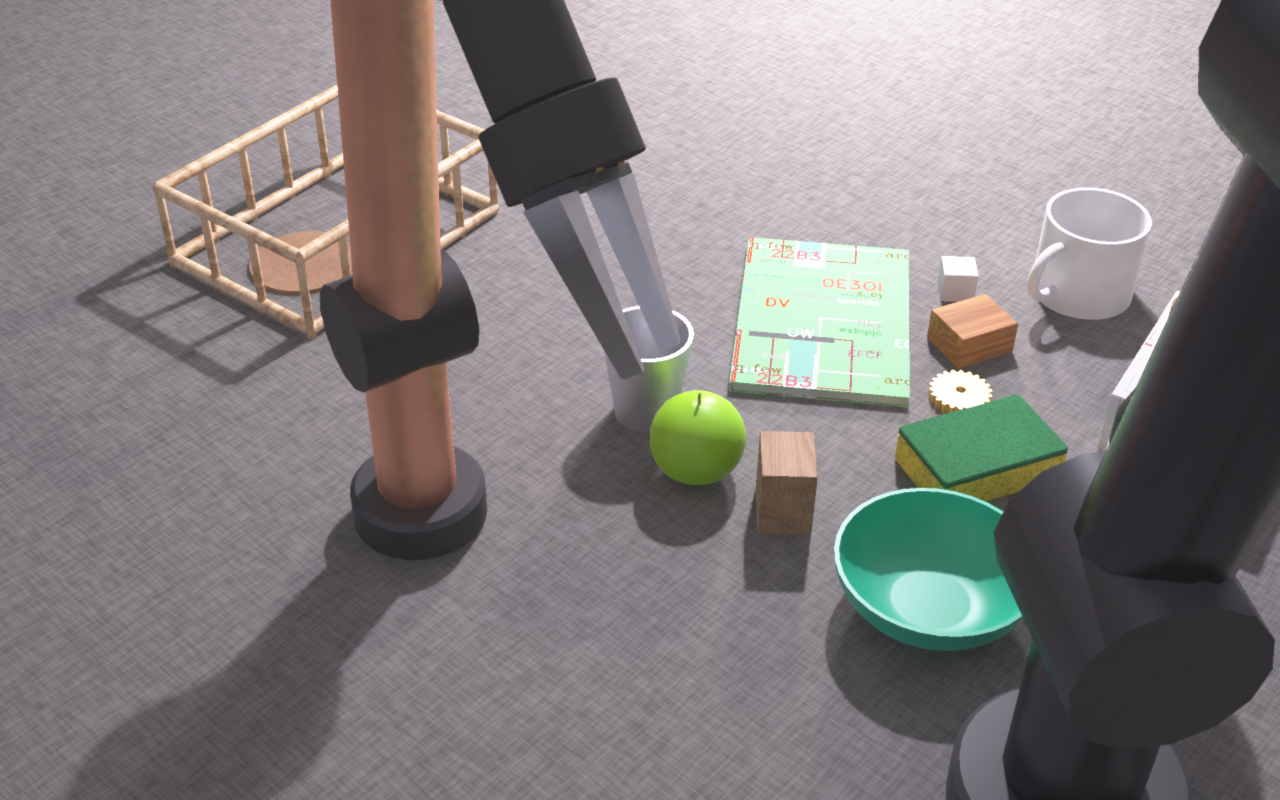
camera depth of the gear at 958,391 (m):
1.2
range to the block at 972,330 (m):
1.3
the book at 823,323 vs the spot at 925,172 nearer camera:
book at 823,323
the spot at 1018,630 camera depth (m):
1.1
the spot at 683,519 observed depth (m):
1.1
closer: the spot at 1135,546 or the spot at 1112,289:
spot at 1135,546
estimated 3D distance, the spot at 1024,794 to the block at 972,330 (m):
0.5
closer: the spot at 822,357 or the spot at 1024,794:
spot at 1024,794
